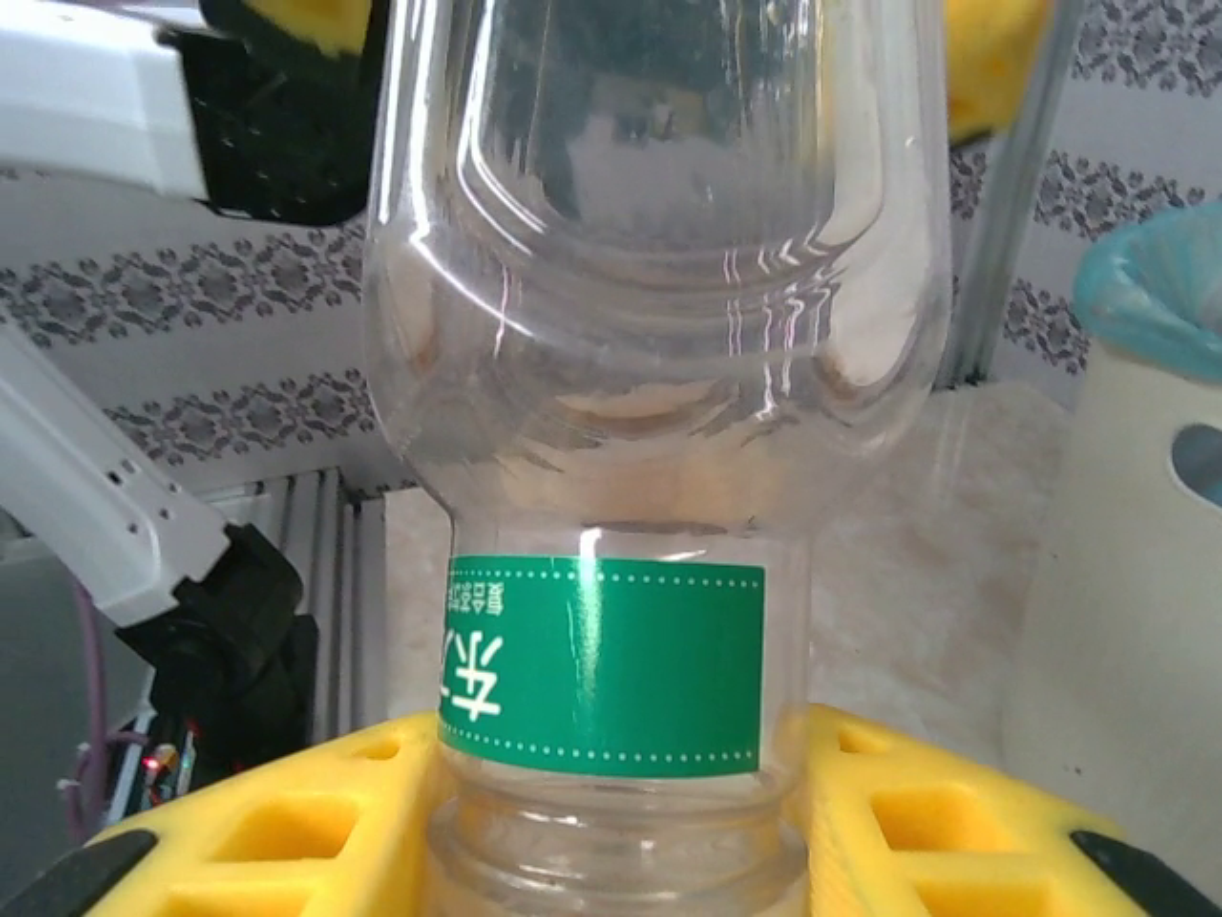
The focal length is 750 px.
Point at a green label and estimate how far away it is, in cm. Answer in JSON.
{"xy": [583, 667], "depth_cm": 7.0}
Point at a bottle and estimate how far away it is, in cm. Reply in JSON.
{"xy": [659, 253], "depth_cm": 8.6}
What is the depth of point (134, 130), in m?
0.246
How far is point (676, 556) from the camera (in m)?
0.072
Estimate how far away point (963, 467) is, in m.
0.709
